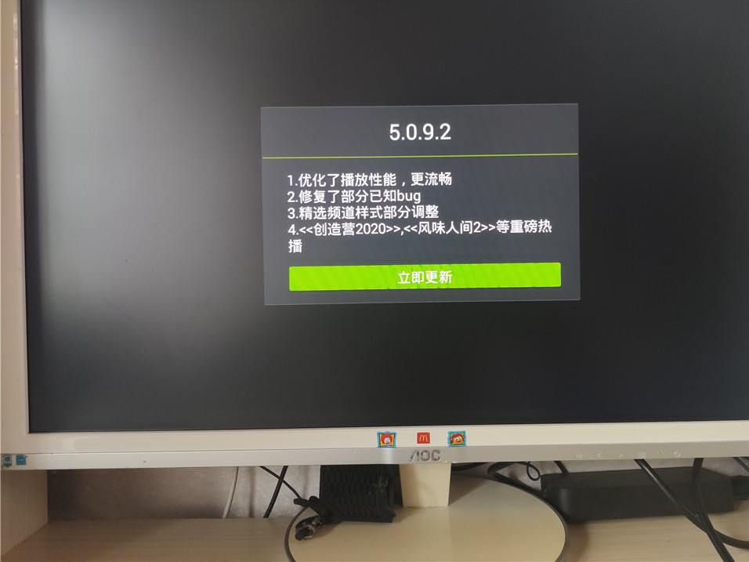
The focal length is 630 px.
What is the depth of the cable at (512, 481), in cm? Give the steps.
Edges: (486, 473), (539, 491)
Physical size: about 5.2 cm
Apparent size = sqrt((539 - 486)^2 + (491 - 473)^2) = 56 px
Distance from the camera = focal length * physical size / apparent size = 630 * 5.2 / 56 = 58.5 cm
